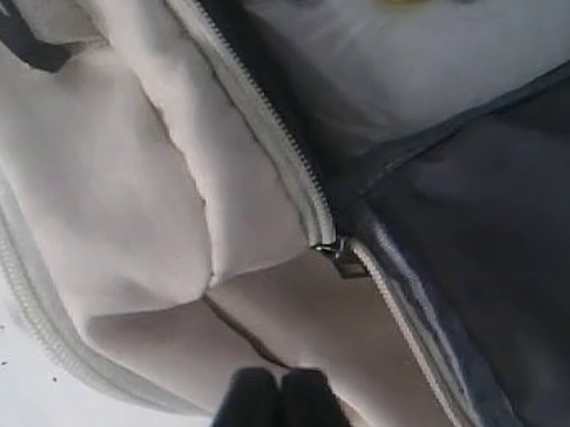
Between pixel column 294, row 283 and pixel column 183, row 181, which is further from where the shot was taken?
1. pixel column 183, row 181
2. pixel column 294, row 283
2
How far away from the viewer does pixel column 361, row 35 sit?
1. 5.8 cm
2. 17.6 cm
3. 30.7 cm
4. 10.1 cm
3
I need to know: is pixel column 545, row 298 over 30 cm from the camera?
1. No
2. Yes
1
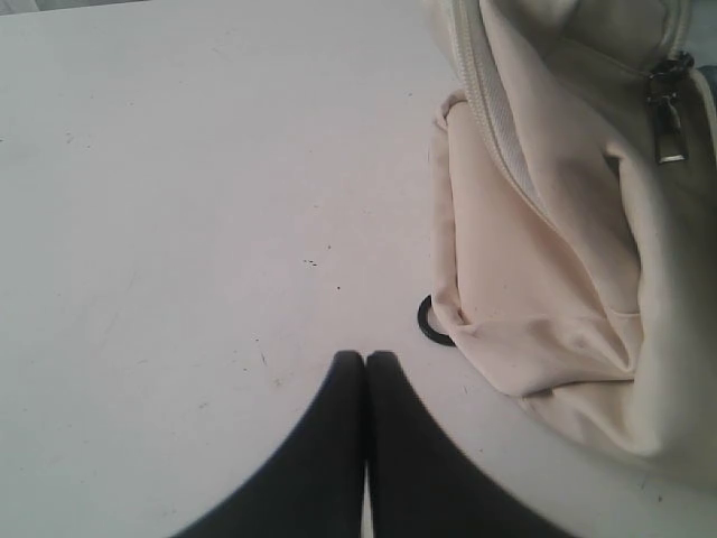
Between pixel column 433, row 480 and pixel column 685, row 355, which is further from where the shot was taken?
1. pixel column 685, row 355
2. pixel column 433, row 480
1
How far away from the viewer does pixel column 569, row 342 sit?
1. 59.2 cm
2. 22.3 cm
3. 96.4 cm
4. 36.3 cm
2
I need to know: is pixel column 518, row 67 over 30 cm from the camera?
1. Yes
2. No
2
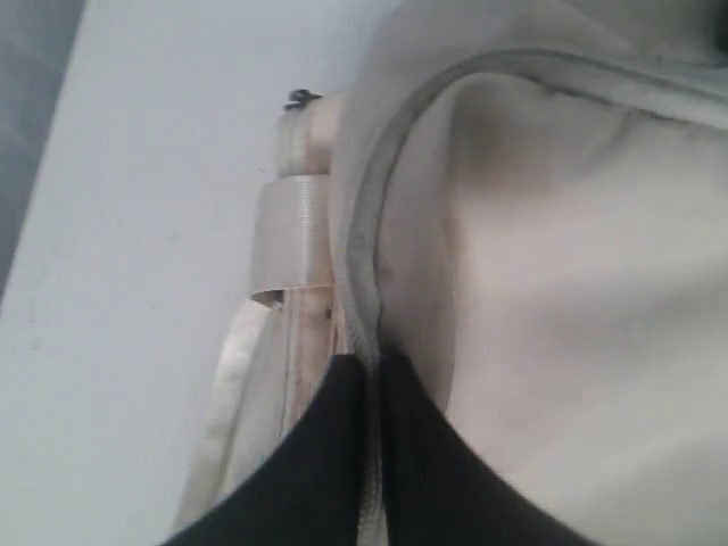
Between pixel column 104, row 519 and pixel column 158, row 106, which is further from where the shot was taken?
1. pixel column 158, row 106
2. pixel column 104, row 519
1
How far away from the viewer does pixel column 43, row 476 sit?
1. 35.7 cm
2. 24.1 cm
1
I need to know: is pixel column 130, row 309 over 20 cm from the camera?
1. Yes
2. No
1
